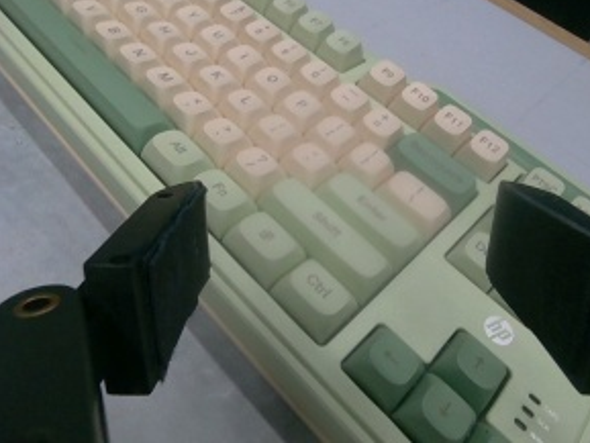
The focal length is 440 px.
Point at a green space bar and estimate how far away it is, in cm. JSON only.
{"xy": [123, 105], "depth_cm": 16.5}
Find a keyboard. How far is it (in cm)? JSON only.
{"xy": [188, 72], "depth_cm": 18.9}
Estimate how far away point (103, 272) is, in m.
0.067
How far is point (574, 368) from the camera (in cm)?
7.6
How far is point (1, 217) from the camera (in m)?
0.156
